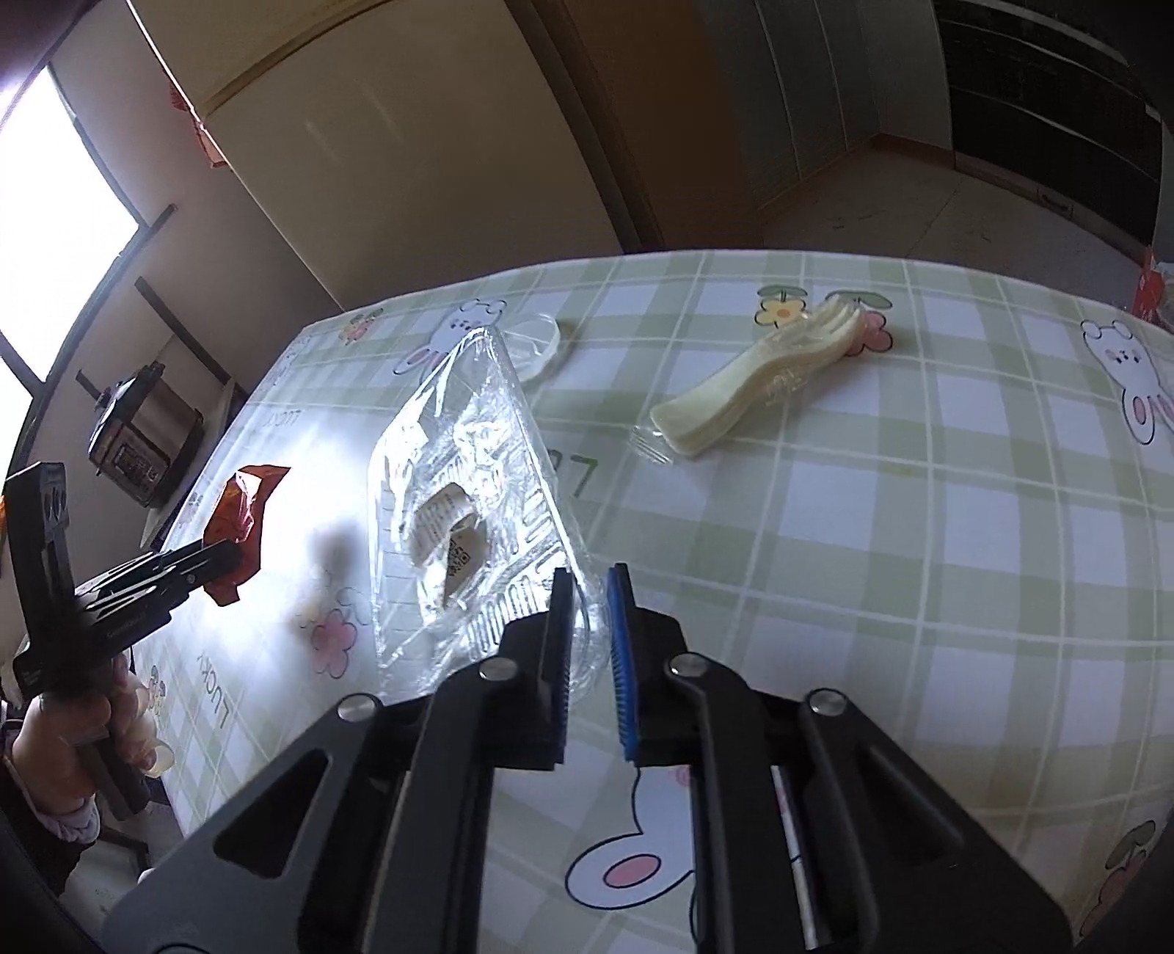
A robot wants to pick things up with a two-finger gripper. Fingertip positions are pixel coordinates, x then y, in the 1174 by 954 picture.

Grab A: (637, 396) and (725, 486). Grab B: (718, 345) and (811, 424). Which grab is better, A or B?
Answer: B

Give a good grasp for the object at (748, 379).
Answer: [[725, 356], [809, 404]]

